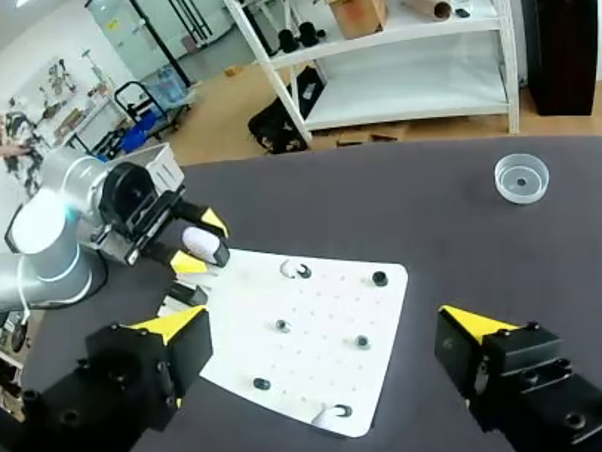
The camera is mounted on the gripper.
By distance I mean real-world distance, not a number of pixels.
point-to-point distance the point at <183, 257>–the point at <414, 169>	29.3 centimeters.
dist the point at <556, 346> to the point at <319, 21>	186.6 centimeters.
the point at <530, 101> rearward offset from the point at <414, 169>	90.3 centimeters.
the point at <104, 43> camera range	331.1 centimeters.
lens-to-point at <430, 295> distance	25.3 centimeters.
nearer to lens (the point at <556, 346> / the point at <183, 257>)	The point at <556, 346>.
